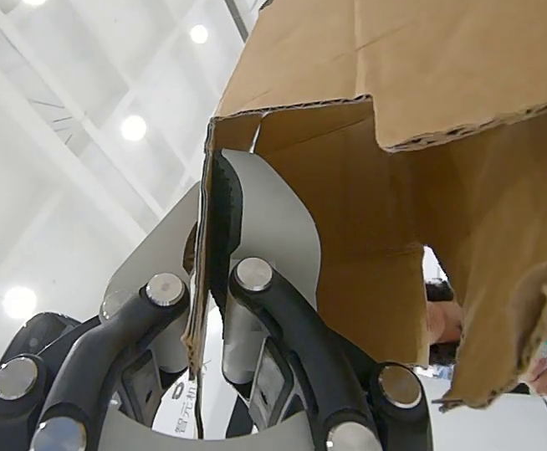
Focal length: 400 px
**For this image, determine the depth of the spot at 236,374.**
10.1 centimetres, roughly.

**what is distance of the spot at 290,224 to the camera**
It's 10.6 centimetres away.

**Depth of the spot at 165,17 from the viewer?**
About 406.3 centimetres from the camera.

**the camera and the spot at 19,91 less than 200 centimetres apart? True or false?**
false

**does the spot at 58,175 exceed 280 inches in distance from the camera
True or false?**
false

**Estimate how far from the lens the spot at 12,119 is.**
Depth: 303.3 centimetres.

